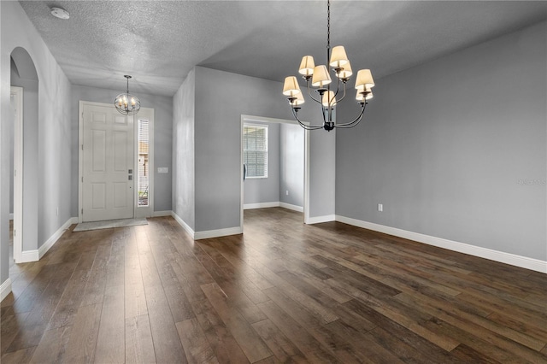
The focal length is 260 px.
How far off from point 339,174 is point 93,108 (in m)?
5.62

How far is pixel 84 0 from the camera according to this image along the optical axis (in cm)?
273

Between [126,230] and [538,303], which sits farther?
[126,230]

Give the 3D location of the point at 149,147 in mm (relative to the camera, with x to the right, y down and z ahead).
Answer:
(-2986, -831, 6332)

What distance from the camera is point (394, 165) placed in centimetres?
482

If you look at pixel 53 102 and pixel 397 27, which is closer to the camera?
pixel 397 27

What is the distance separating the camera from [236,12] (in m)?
2.94

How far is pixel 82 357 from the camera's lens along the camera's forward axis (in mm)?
1665

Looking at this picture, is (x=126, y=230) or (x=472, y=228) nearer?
(x=472, y=228)

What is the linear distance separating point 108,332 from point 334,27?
3.81 meters

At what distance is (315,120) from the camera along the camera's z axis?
575 cm

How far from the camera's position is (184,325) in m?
2.02

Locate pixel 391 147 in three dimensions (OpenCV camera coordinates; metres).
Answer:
(2.17, -0.64, 4.87)

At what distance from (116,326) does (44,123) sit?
319 centimetres

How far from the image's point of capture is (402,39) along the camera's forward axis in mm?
3543

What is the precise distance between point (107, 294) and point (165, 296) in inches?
22.6

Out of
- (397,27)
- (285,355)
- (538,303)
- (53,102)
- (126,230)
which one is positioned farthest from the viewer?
(126,230)

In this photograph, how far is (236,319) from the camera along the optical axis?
2.11 m

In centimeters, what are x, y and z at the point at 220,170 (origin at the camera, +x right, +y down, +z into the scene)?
(-95, -21, 469)

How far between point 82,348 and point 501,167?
4763 mm

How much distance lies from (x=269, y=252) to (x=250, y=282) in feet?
3.35

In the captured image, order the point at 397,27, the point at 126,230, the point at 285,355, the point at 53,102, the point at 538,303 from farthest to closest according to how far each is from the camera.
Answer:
the point at 126,230
the point at 53,102
the point at 397,27
the point at 538,303
the point at 285,355

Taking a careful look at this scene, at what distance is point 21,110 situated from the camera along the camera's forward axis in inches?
128
